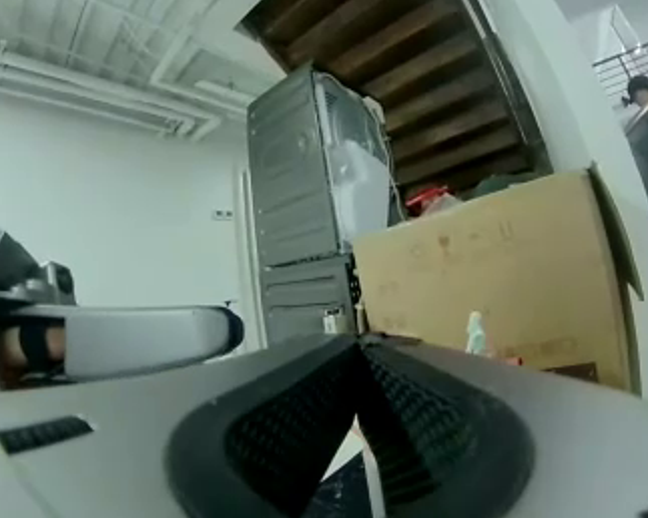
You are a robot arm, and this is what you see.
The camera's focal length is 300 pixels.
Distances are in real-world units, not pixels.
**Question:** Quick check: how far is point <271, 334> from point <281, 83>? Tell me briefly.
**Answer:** 112.0 cm or so.

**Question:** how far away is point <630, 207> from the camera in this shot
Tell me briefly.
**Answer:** Approximately 45.7 cm.

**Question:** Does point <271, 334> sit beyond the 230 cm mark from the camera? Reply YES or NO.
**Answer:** NO

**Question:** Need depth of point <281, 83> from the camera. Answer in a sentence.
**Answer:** It's 122.4 cm away.

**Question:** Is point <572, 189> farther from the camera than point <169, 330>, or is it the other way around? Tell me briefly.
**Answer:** Looks like point <572, 189>.

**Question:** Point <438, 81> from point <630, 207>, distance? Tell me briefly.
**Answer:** ~166.8 cm

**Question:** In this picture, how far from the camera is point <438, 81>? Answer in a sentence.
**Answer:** The camera is 170.4 cm from point <438, 81>.

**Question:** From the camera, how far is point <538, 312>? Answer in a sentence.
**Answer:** The camera is 47.6 cm from point <538, 312>.

